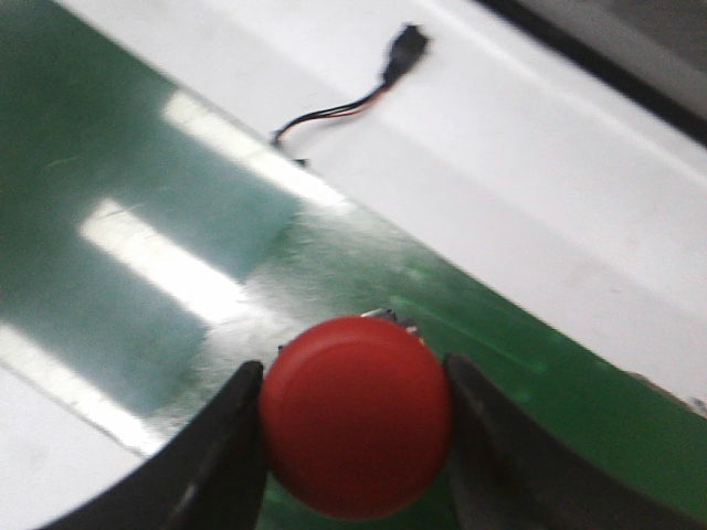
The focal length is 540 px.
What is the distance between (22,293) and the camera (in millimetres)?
245

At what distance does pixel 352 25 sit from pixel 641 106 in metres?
0.195

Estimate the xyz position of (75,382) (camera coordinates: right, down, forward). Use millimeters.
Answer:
(-120, 57, 239)

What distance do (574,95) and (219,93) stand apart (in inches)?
8.97

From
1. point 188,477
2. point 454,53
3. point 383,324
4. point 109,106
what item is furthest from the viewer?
point 454,53

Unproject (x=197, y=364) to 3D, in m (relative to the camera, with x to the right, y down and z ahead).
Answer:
(-0.068, 0.050, 0.243)

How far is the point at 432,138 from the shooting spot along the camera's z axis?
0.345m

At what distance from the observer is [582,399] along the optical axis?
0.817ft

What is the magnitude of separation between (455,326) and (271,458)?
6.59 inches

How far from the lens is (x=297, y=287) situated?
9.89 inches

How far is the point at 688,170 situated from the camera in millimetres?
351

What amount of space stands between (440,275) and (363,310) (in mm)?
40

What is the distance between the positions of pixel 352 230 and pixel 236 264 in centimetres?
5.6

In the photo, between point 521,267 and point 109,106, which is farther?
point 521,267

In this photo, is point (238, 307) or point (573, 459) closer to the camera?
point (573, 459)

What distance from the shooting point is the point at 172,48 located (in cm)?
34.5

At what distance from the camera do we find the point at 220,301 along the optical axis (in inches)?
9.80

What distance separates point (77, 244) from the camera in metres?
0.250

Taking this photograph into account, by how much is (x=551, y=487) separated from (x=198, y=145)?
0.231 m

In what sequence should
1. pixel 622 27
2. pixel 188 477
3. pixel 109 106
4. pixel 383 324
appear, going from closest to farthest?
1. pixel 188 477
2. pixel 383 324
3. pixel 109 106
4. pixel 622 27

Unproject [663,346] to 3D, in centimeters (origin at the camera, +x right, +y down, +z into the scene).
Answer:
(18.7, 5.6, 32.8)

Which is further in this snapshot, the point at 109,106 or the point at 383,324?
the point at 109,106

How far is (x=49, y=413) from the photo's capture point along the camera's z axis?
0.989ft
